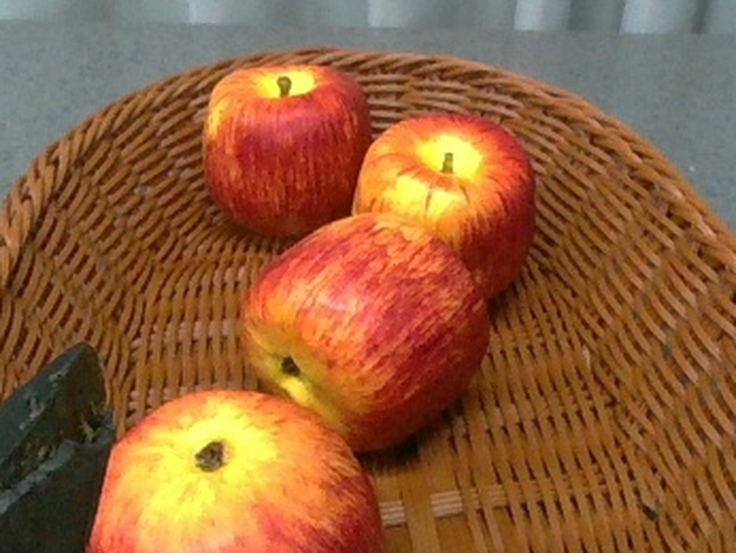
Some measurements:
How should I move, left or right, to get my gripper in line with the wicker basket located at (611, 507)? Easy: right.
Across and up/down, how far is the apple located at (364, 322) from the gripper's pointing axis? To line the gripper up with the apple located at (364, 322) in its own frame, it should move 0.9cm to the left and 8.2cm down.
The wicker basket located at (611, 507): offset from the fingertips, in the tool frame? The gripper should go 6.3cm to the right, 14.1cm down and 9.0cm forward.
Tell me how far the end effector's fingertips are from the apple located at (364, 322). 13.3cm in a straight line.
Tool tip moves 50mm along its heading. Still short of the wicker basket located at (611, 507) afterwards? yes
